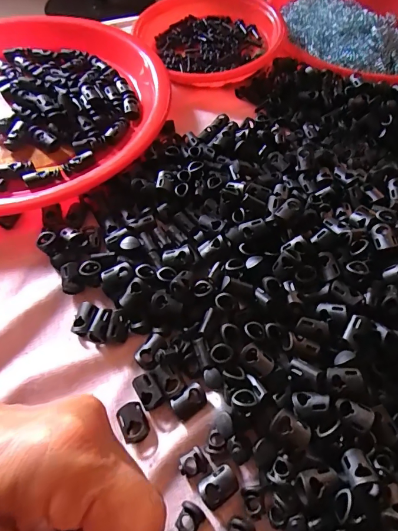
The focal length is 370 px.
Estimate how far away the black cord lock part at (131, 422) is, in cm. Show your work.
Edge pixels: (126, 403), (141, 441)
Real span ≈ 2.3 cm
Span in the image = √((141 - 126)² + (441 - 403)²) = 41 px
Depth = focal length · real span / span in the image = 370 · 2.3 / 41 = 20.8 cm
